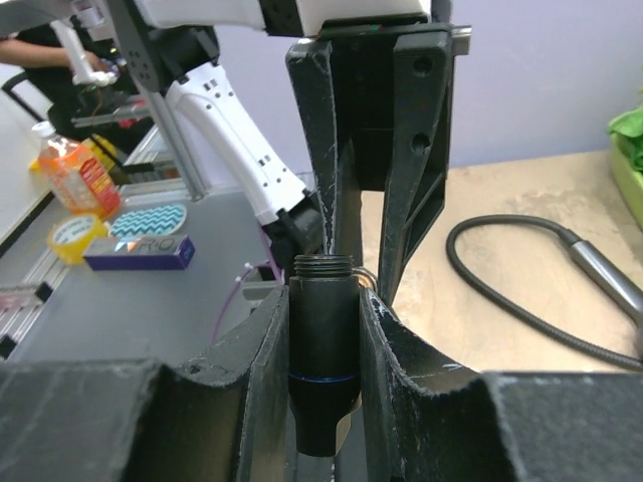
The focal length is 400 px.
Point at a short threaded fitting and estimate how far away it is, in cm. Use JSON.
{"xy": [308, 265], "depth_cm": 12.5}
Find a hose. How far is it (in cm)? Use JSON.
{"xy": [566, 235], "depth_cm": 56.0}
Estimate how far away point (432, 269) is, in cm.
59.2
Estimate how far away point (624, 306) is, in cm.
48.1
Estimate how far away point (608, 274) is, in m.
0.501
